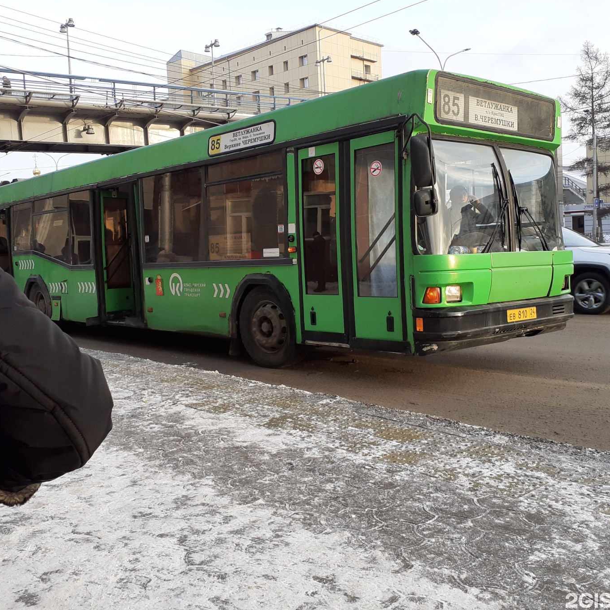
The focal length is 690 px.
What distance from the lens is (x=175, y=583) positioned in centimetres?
261

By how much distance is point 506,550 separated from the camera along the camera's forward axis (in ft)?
9.37

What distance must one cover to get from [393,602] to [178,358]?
7.57 meters

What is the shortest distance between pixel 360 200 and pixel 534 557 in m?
4.81

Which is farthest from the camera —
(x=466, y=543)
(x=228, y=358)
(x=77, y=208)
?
(x=77, y=208)

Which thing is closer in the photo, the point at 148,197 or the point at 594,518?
the point at 594,518

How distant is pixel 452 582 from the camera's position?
2599 mm

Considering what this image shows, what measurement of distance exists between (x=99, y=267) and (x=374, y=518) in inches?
369

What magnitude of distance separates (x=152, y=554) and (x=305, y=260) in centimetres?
514

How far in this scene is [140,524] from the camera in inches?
125

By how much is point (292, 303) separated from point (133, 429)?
135 inches

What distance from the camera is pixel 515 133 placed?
7448 mm

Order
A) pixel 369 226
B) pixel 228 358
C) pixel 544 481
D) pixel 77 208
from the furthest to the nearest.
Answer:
1. pixel 77 208
2. pixel 228 358
3. pixel 369 226
4. pixel 544 481

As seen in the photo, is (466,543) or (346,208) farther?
(346,208)

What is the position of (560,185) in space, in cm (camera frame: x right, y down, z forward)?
(299, -140, 804)

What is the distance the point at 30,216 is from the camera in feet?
44.4

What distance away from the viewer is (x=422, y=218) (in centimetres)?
656

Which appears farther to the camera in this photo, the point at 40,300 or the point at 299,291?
the point at 40,300

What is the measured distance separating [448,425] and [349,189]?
3263 mm

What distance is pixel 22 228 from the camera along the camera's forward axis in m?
13.9

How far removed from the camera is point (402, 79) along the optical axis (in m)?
6.67

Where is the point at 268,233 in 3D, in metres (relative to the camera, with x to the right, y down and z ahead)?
(-0.43, -0.85, 8.20)

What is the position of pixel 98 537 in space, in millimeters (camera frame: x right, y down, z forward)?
(-911, 1029, 3040)
